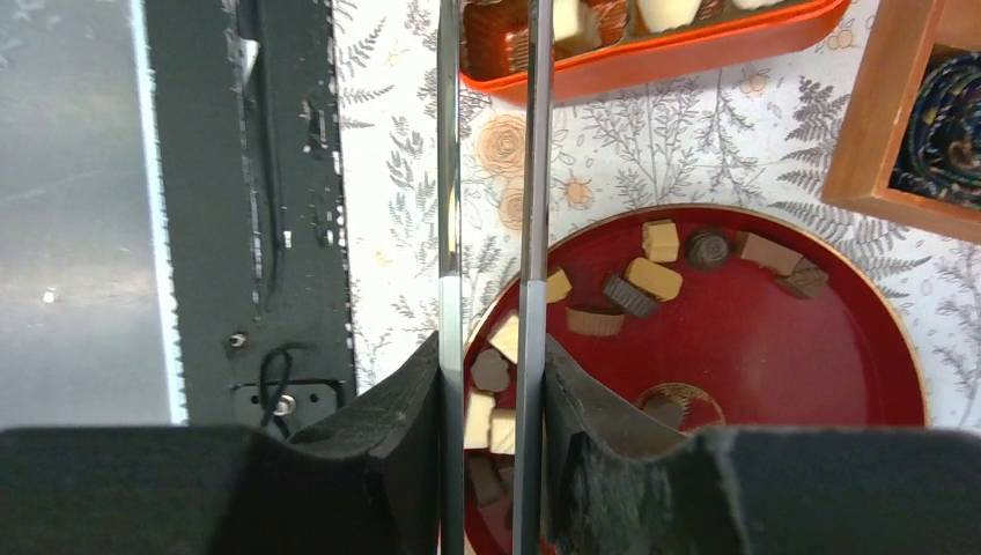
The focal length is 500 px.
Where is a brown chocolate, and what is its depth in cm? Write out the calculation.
Position in the image: (625, 295)
Edge pixels: (604, 282), (651, 313)
Span in pixels = sqrt((651 - 604)**2 + (313 - 282)**2) = 56 px
Real span ~ 3.4 cm
Depth = focal length * real span / span in pixels = 500 * 3.4 / 56 = 30.4 cm
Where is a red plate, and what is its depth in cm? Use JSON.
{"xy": [805, 363], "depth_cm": 32.7}
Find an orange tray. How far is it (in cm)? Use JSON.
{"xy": [639, 57], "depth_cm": 23.5}
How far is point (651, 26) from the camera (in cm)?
23.4
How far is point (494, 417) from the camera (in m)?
0.319
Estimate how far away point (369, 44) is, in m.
0.319
